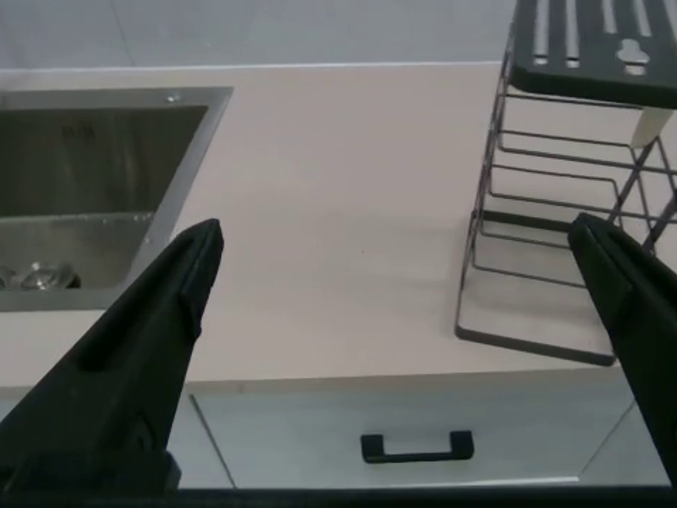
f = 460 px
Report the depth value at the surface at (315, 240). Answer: 0.417 m
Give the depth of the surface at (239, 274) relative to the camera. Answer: 0.392 m
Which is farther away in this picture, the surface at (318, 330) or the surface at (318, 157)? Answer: the surface at (318, 157)
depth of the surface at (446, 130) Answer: 0.554 m
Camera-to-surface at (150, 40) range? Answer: 0.736 m
